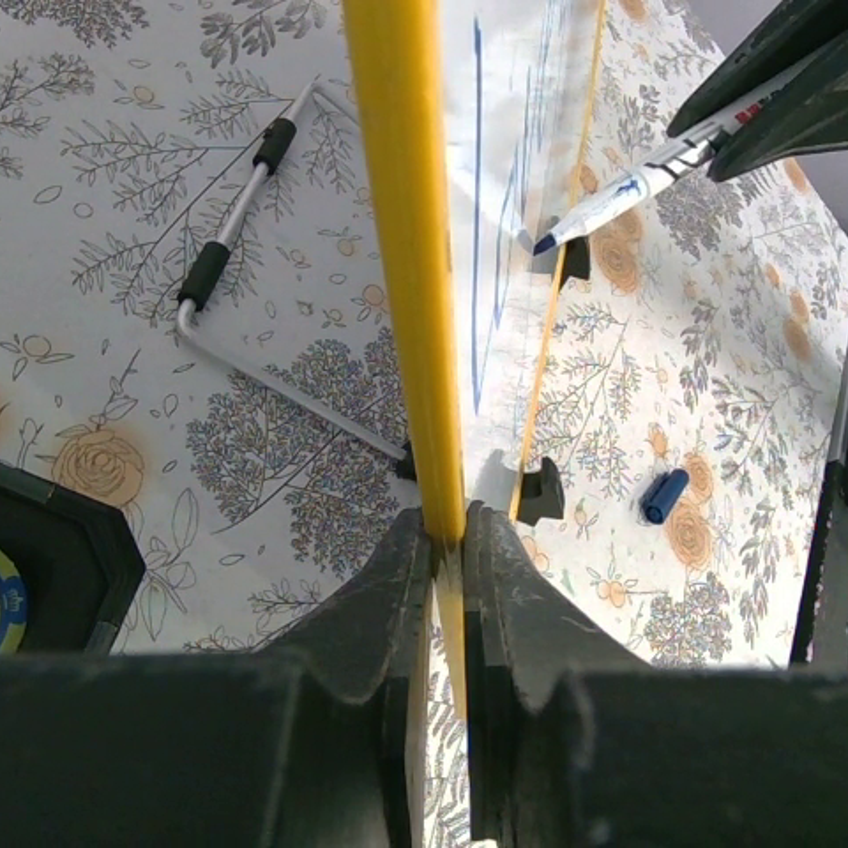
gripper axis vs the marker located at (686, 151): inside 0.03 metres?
No
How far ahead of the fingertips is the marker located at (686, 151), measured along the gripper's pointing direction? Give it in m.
0.106 metres
